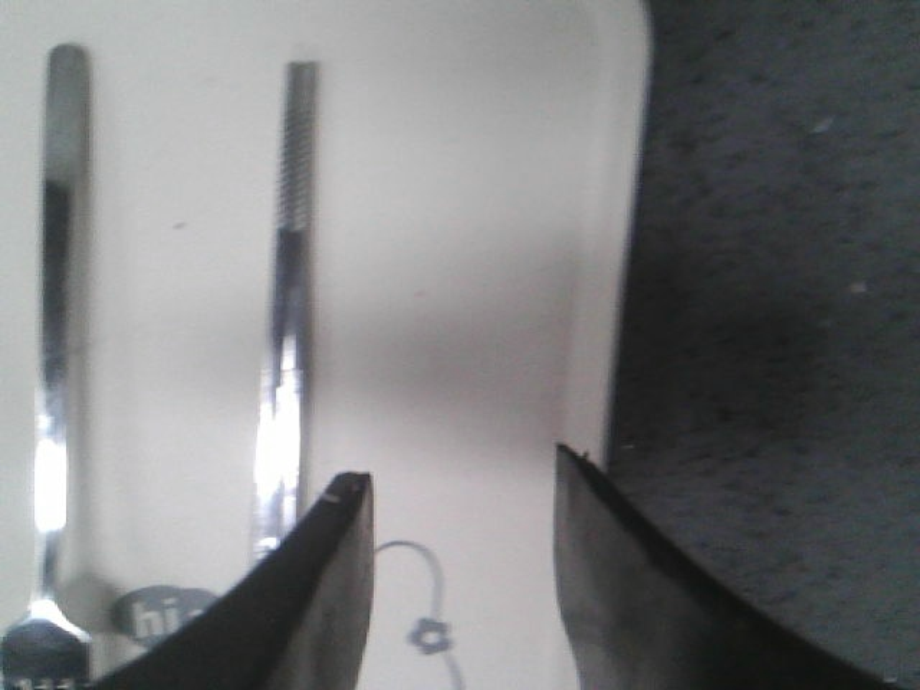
How far is it, along the gripper's heading, from the fingertips to the spot located at (51, 360)? Reply in plain English. -> The spot located at (51, 360) is 69 millimetres ahead.
Would you say the chopsticks located at (288, 331) is left or right of the gripper? Reply in plain English. -> Left, no doubt.
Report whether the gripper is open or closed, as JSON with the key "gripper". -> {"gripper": "open"}
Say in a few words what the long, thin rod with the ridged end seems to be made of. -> shiny metal
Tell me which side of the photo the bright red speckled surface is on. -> The speckled surface is on the right side, but it is dark grey rather than bright red.
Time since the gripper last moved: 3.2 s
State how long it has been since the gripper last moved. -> It has been 3.2 s since the gripper last moved.
